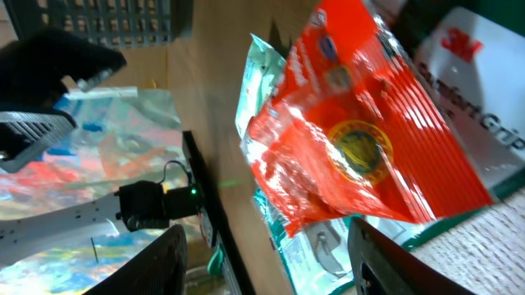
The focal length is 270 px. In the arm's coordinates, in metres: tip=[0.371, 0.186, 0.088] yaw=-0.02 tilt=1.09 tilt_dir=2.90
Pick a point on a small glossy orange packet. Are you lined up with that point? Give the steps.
Small glossy orange packet: at (353, 150)
Where the gripper would land if lowered vertically: (368, 210)
Error right in the picture ≈ -0.007 m
Error up in the picture ≈ 0.027 m
Picture right, in the arm's axes = (cos(yaw), sin(yaw)) = (cos(-0.02), sin(-0.02)) = (1.000, -0.020)
Picture up, in the arm's axes = (-sin(yaw), cos(yaw)) = (0.020, 1.000)
Move = error right × picture right + error up × picture up = -0.007 × (1.000, -0.020) + 0.027 × (0.020, 1.000) = (-0.006, 0.027) m
Goal = tip + move = (0.371, 0.186) + (-0.006, 0.027) = (0.365, 0.213) m
Distance to move = √((-0.006)² + 0.027²) = 0.028 m
Lined up (within 0.02 m)? 0.028 ≥ 0.02, so no
